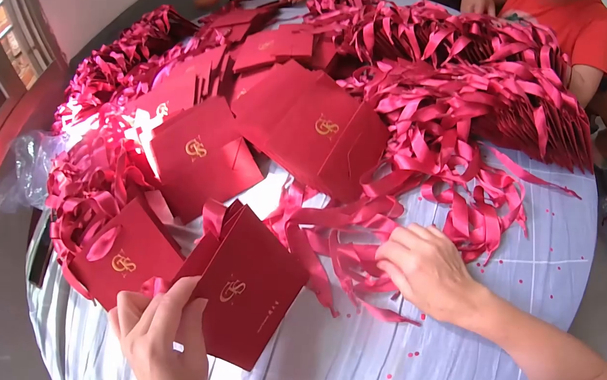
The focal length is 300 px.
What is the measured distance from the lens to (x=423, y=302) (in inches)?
10.26

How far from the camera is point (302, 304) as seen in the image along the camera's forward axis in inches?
13.03

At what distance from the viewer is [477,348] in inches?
10.25

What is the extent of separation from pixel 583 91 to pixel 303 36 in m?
0.635

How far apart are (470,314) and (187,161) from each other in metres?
0.415

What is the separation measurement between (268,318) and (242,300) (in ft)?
0.158

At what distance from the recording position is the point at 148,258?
0.342 m

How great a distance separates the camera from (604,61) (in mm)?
405

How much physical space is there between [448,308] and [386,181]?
193mm

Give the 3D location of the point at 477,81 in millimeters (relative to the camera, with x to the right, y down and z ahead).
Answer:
(254, -176, 385)

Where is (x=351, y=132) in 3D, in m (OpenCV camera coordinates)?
(0.062, -0.077, 0.395)

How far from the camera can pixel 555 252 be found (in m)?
0.303

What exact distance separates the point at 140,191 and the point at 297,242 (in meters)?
0.245

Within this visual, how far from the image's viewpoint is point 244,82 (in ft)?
1.645

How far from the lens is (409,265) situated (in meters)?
0.266

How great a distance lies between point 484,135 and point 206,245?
0.409 m

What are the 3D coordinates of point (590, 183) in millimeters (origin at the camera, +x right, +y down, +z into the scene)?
(499, -32, 353)

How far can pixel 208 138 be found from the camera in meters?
0.426
